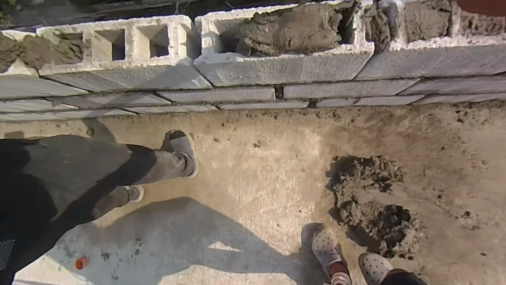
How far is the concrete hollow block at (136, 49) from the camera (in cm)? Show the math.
Edge pixels: (38, 71), (195, 67)
Actual size ≈ 44.8 cm
Size in the image = √((195 - 38)² + (71 - 67)²) = 157 px
Focal length ≈ 230 px
Distance from the camera = focal length · actual size / size in the image = 230 · 44.8 / 157 = 65.6 cm
